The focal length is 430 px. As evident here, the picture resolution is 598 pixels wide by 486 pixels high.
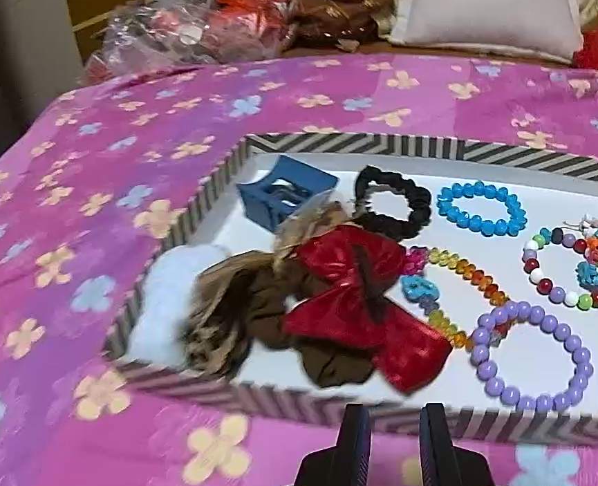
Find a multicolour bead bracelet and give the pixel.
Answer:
(563, 272)

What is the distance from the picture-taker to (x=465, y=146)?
31.1 cm

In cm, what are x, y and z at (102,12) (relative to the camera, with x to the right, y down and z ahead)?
(-66.0, -73.8, 111.1)

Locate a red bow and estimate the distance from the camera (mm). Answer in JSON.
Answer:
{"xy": [369, 303], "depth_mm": 205}

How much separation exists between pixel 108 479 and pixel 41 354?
12.5 centimetres

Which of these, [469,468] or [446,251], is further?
[446,251]

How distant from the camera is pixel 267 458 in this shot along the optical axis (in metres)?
0.19

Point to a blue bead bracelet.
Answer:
(480, 207)

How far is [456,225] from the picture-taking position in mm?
286

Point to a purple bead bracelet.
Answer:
(535, 359)

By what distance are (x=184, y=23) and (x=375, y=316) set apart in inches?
34.95

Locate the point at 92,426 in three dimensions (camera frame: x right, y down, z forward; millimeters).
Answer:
(-129, 99, 215)

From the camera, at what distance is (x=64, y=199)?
438 mm

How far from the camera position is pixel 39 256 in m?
0.36

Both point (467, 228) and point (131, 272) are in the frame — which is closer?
point (467, 228)

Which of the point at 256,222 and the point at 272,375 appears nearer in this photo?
the point at 272,375

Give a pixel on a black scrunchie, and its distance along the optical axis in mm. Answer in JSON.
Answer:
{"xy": [393, 200], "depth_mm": 317}

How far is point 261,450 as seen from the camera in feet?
0.62

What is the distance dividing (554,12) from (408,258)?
0.80 m

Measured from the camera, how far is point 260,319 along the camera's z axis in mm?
222

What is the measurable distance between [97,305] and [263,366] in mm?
150

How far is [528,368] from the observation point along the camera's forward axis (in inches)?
7.59
